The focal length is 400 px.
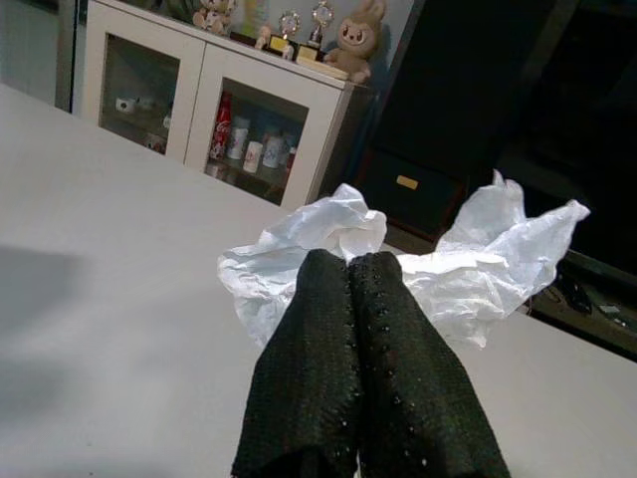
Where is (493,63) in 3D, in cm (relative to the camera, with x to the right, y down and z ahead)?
(36.9, -36.2, 83.5)

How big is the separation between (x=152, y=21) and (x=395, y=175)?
0.73 m

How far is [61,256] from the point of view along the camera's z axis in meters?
0.33

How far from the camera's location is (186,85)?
41.08 inches

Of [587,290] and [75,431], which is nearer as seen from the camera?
[75,431]

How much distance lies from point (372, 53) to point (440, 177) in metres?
0.46

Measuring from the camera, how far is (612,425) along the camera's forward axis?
0.35 metres

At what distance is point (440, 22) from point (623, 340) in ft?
2.61

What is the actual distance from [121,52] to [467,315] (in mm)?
1279

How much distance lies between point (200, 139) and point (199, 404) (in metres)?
0.94

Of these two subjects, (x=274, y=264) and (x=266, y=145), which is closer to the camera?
(x=274, y=264)

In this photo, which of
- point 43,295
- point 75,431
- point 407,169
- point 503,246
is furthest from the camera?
point 407,169

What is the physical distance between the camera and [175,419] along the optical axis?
228mm

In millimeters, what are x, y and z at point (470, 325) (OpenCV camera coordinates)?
(47, 27, 122)

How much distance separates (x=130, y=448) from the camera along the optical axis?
20.6 centimetres

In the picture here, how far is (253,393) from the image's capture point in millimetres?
62

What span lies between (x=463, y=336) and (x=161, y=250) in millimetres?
319

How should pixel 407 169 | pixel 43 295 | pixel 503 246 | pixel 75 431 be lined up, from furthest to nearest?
pixel 407 169 > pixel 43 295 > pixel 75 431 > pixel 503 246

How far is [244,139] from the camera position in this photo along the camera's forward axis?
3.698 ft

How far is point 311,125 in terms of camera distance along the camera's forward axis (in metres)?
0.97

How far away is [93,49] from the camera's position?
1.10m

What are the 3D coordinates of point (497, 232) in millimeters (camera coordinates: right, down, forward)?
(62, -1, 138)

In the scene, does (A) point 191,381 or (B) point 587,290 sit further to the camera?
(B) point 587,290
